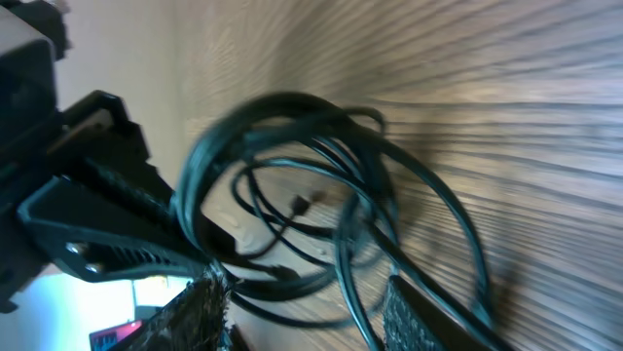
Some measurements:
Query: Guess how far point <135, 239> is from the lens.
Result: about 13.1 centimetres
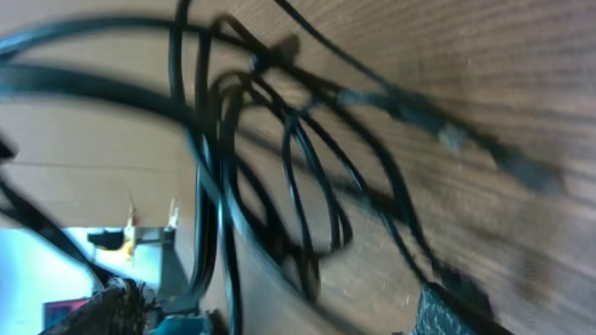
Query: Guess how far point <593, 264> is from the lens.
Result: about 14.9 centimetres
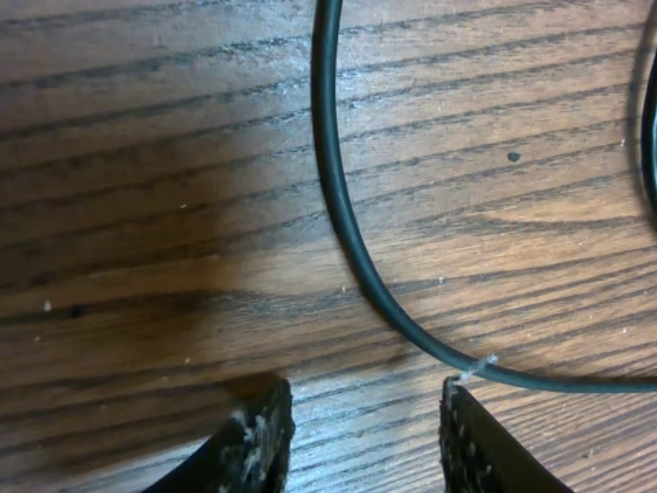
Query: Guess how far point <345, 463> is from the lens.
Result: about 10.8 centimetres
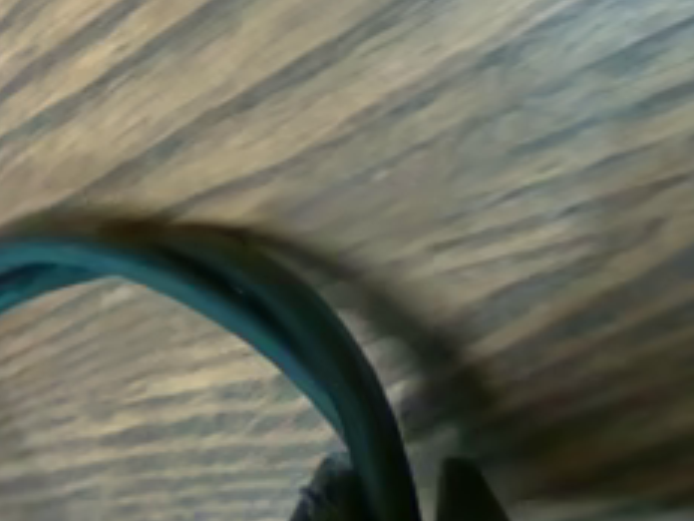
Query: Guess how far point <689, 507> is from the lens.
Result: about 9.0 centimetres
